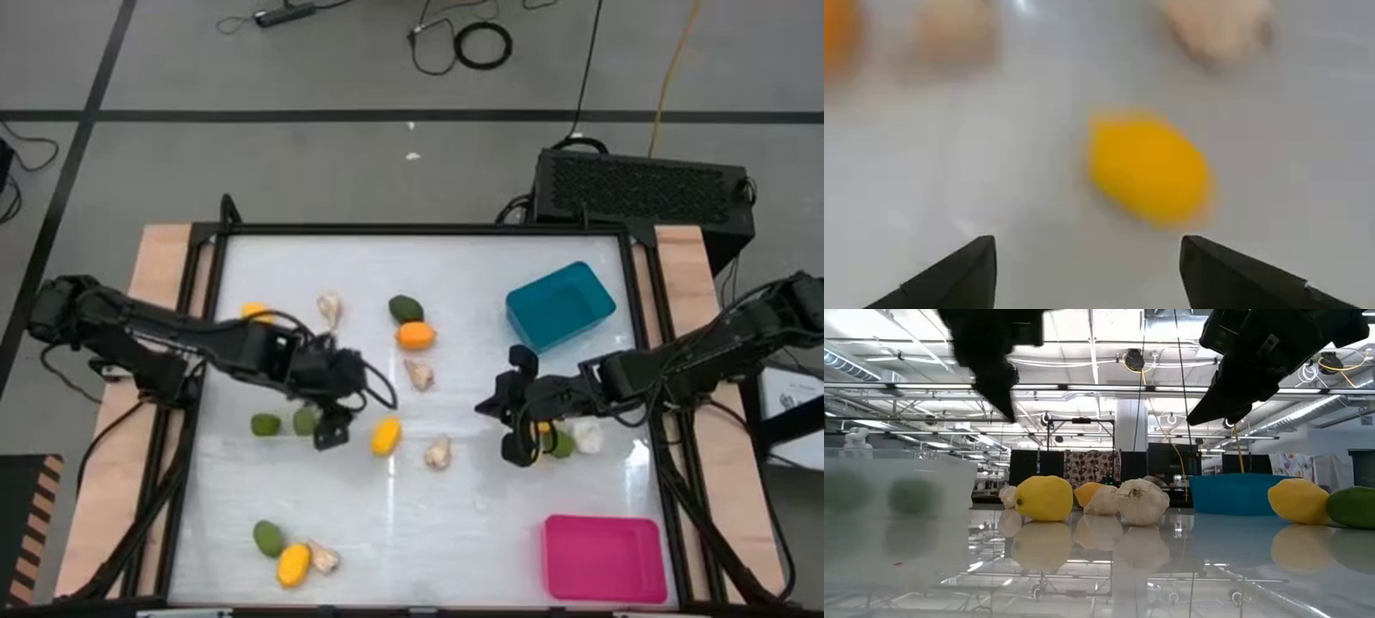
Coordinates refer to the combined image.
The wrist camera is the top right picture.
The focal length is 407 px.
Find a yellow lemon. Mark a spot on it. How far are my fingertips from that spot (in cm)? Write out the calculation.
Where the fingertips would meet: pixel (1089, 261), depth: about 11.0 cm
Yellow lemon: pixel (1150, 170), depth: about 19.8 cm
Ahead = object depth - fingertip depth = 19.8 - 11.0 = 8.8 cm
Right of the fingertips: about 3.8 cm
Down from the fingertips: about -2.9 cm
Total distance = sqrt(ahead^2 + right^2 + down^2) = sqrt(8.8^2 + 3.8^2 + (-2.9)^2) = 10.0 cm
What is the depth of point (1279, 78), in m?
0.25
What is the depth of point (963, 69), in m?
0.24
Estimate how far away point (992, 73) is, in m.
0.24
